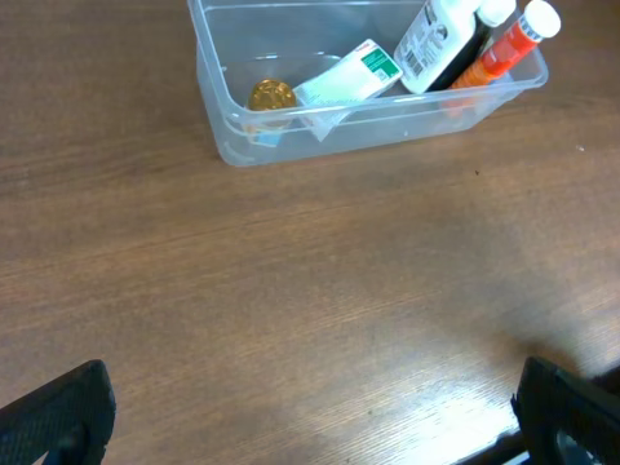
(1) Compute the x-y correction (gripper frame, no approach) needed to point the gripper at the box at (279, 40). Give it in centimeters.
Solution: It's 3.8 cm left and 6.2 cm up in the gripper's frame.
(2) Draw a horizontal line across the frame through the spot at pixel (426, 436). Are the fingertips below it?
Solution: No.
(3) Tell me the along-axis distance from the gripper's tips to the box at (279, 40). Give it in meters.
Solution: 0.377 m more.
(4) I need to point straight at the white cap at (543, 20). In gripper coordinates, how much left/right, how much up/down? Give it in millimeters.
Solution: It's 190 mm right and 80 mm up.
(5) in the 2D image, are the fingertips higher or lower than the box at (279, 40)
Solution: The fingertips are lower in the 2D image.
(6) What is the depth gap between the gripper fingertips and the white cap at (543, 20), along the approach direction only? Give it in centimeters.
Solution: Looks like 32.5 cm.
